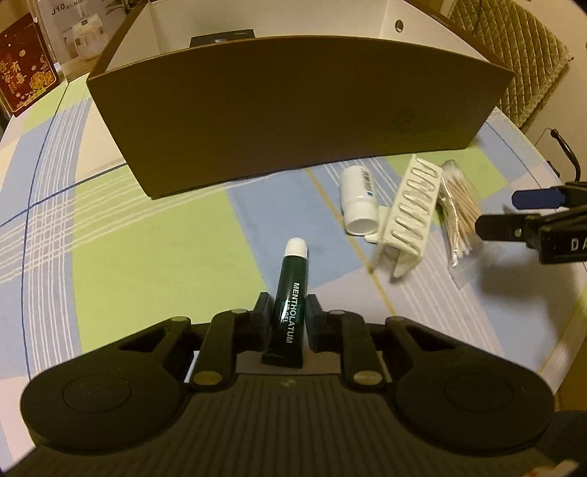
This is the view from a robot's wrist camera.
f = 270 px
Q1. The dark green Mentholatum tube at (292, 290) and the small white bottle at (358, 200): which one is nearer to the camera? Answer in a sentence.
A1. Pretty sure it's the dark green Mentholatum tube.

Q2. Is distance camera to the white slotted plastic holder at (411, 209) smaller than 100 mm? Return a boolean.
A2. False

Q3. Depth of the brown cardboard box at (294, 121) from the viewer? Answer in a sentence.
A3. The brown cardboard box at (294, 121) sits about 176 mm away.

